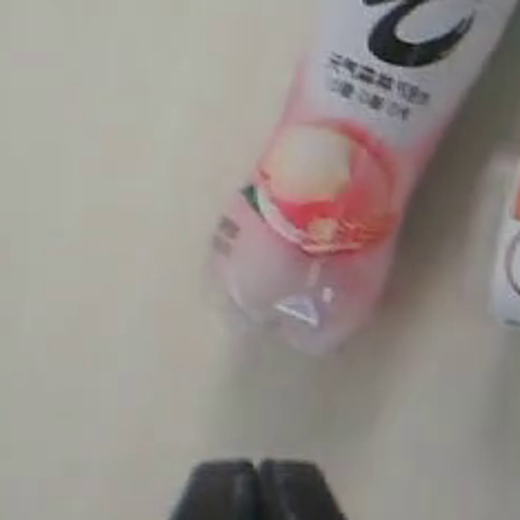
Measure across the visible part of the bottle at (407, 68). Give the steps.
True size ~ 5.5 cm
Endpoints: (319, 28), (464, 95)
Apparent size = sqrt((464 - 319)**2 + (95 - 28)**2) = 160 px
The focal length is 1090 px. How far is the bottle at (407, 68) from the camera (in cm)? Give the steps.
Depth = focal length * true size / apparent size = 1090 * 5.5 / 160 = 37.5 cm
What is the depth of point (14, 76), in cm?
54.8
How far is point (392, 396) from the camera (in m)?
0.422
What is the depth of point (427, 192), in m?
0.419
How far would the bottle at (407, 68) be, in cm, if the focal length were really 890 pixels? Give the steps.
Depth = focal length * true size / apparent size = 890 * 5.5 / 160 = 30.6 cm
